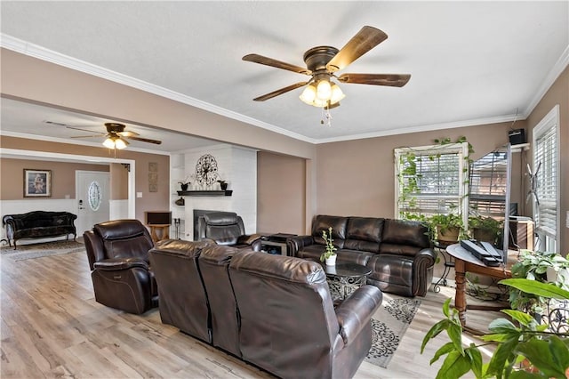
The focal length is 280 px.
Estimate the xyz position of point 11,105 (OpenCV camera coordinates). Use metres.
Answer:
(-3.51, -1.08, 3.54)

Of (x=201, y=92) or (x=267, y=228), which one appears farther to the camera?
(x=267, y=228)

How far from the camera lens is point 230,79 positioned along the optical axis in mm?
2717

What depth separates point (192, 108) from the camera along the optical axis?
3301 mm

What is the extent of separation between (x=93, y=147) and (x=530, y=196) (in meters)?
7.76

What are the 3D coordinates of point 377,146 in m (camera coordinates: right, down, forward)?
(1.69, -0.78, 5.01)

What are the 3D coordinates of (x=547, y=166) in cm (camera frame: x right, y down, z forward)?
(269, -23, 283)

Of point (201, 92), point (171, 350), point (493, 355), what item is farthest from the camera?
point (201, 92)

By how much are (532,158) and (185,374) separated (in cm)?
430

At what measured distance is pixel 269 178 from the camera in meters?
6.44

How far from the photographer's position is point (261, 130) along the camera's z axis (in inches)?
171

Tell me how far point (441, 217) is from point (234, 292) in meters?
3.55

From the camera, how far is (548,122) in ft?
8.89

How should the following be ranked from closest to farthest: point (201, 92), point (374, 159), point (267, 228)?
point (201, 92), point (374, 159), point (267, 228)

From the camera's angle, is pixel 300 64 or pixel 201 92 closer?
pixel 300 64

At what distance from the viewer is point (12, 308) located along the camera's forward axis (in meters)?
3.31

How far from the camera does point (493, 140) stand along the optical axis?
13.2 feet

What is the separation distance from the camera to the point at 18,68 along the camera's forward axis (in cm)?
209

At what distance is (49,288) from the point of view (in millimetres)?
3994

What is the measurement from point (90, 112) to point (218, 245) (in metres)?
1.68

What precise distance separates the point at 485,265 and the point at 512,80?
5.95 feet

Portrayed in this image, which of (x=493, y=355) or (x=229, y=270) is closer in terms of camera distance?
(x=493, y=355)

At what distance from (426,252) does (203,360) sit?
9.99 feet
